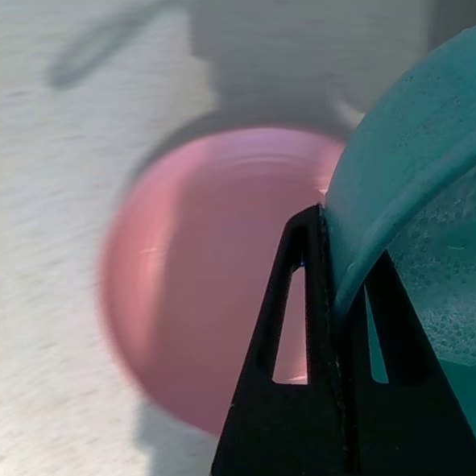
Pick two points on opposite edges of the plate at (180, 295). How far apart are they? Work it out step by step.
Real size ≈ 16.7 cm
Endpoints: (140, 386), (254, 128)
Apparent size = √((254 - 140)² + (386 - 128)²) = 282 px
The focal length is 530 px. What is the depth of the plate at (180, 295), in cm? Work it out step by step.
Depth = focal length · real size / apparent size = 530 · 16.7 / 282 = 31.4 cm
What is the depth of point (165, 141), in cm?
30.7
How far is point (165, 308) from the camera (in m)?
0.323
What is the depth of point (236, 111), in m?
0.303
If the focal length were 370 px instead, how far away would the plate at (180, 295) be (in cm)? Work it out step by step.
Depth = focal length · real size / apparent size = 370 · 16.7 / 282 = 21.9 cm
